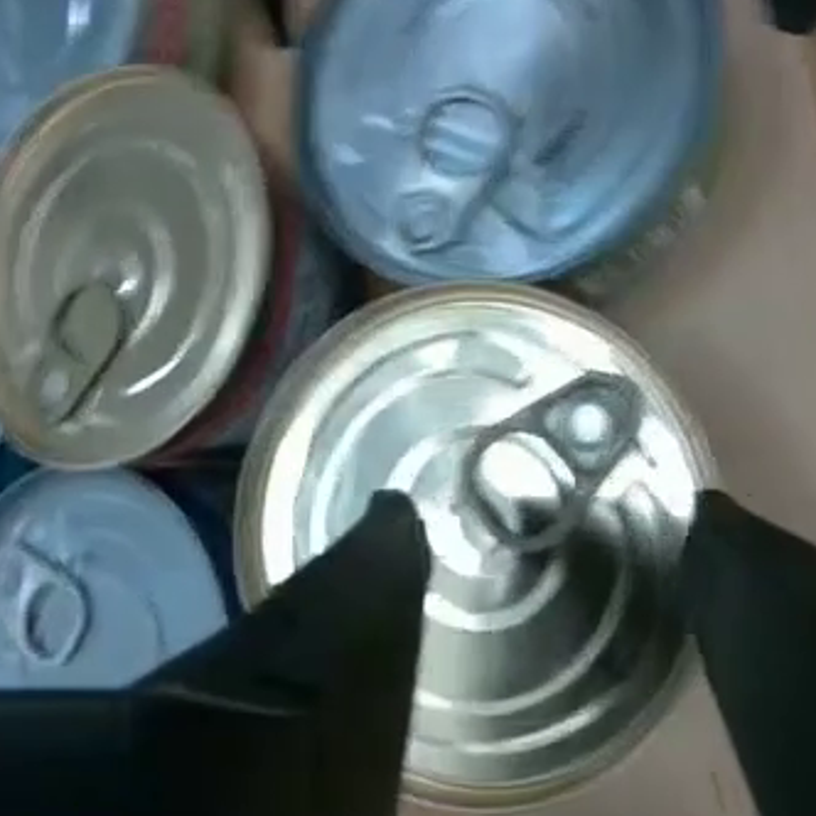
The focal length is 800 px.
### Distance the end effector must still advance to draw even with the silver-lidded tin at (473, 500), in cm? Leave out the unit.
2.0

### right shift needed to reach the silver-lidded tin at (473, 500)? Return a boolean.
False

